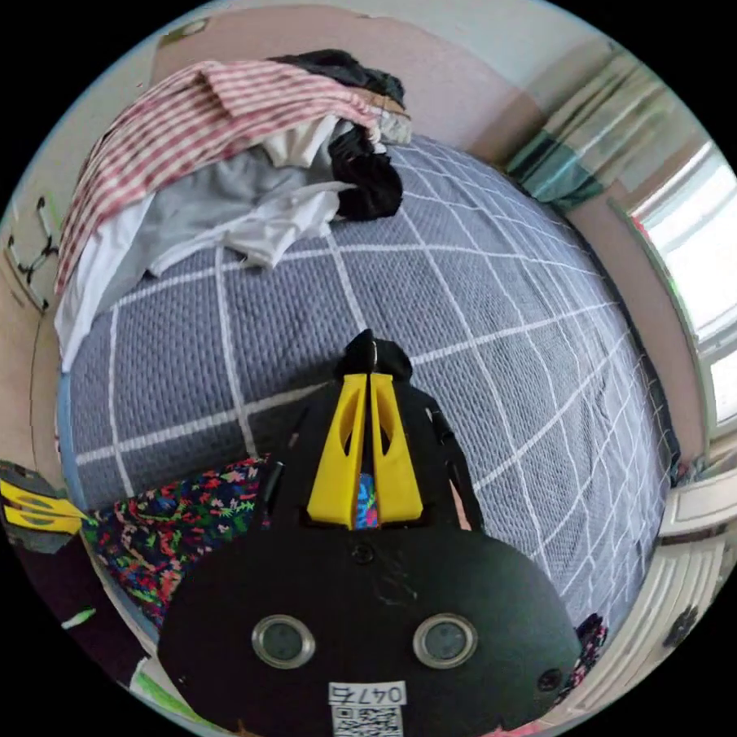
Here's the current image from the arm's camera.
[request] Please tell me the depth of the point at 562,243 as seen from the camera. [meters] Number only.
[reply] 0.661
[request] How long would a straight line from the point at 458,559 to the point at 314,366 be in meters? Number only.
[reply] 0.197
[request] Give the depth of the point at 234,300 relative to the camera. [meters] Number only.
[reply] 0.212
[request] what is distance of the point at 498,402 to the camera
[meters] Number only.
[reply] 0.267
[request] What's the depth to the point at 284,394 in meters? Number only.
[reply] 0.199
[request] By how much does the camera's distance to the point at 314,366 exceed its distance to the point at 458,559 in meters? Number only.
[reply] 0.177
[request] the depth at the point at 427,318 in meters? Number only.
[reply] 0.275
